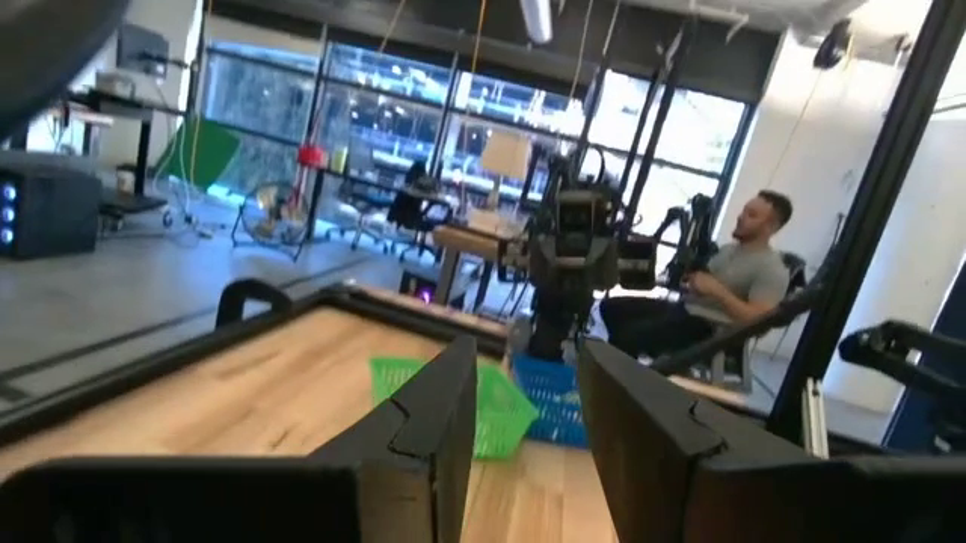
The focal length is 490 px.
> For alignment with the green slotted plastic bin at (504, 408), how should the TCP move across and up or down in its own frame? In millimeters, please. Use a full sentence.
Aligning the claw with the green slotted plastic bin at (504, 408) in the gripper's own frame takes 8 mm to the right and 247 mm down.
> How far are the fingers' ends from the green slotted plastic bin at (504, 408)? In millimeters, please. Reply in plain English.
Straight-line range from the fingertips to the green slotted plastic bin at (504, 408): 416 mm.
